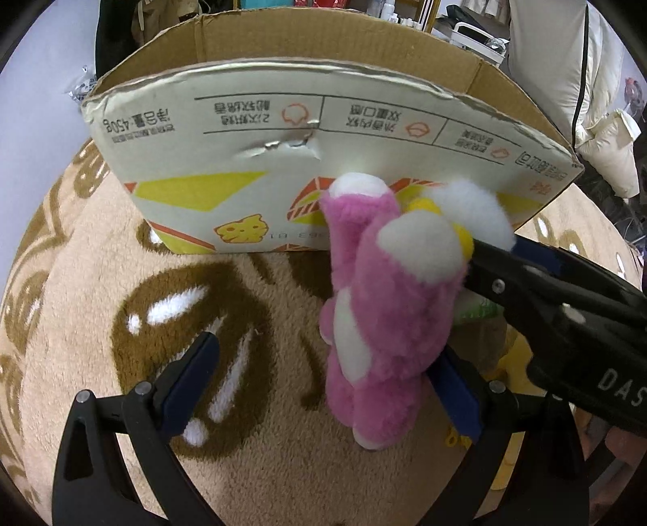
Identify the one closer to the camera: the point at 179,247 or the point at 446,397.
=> the point at 446,397
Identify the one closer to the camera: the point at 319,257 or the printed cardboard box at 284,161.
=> the printed cardboard box at 284,161
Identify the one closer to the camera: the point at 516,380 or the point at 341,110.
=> the point at 341,110
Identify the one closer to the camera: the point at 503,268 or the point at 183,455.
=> the point at 503,268
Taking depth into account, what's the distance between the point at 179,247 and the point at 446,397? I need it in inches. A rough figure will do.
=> 6 inches
